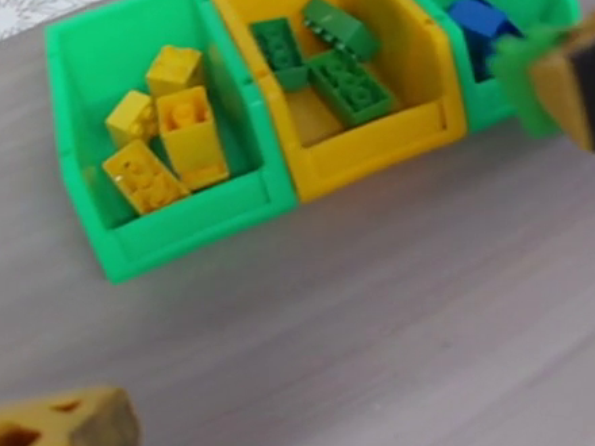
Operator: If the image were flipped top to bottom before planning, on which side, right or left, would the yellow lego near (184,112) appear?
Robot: left
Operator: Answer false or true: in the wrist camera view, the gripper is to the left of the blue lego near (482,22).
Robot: true
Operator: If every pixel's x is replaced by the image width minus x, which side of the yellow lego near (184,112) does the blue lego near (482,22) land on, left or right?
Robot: left
